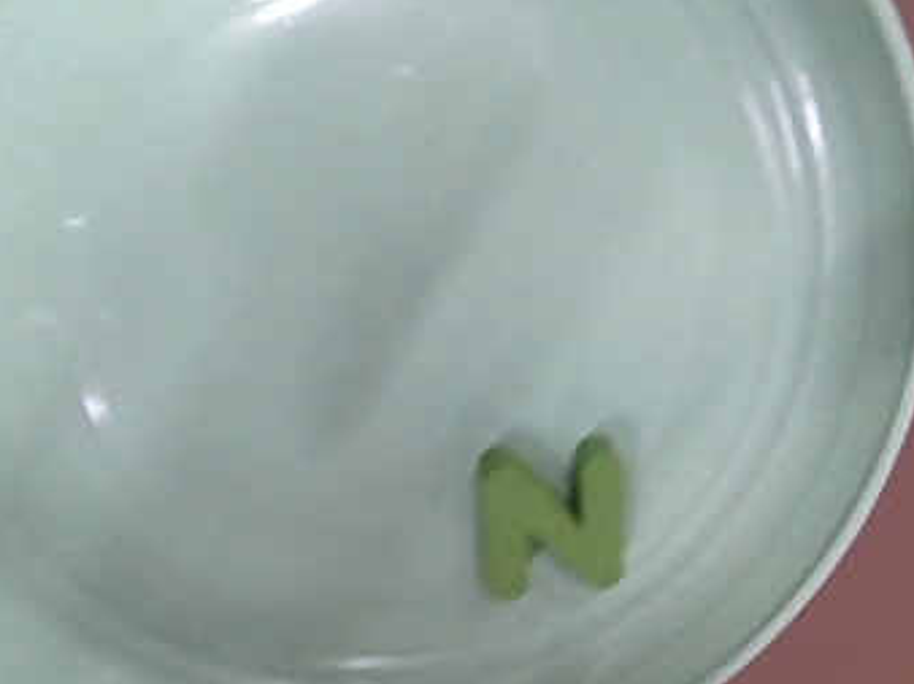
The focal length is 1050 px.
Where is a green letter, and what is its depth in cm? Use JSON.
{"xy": [523, 515], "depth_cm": 21.2}
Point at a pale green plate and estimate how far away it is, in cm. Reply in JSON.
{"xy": [269, 136], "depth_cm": 18.3}
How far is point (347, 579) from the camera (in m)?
0.215
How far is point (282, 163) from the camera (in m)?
0.185
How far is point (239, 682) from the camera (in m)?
0.214
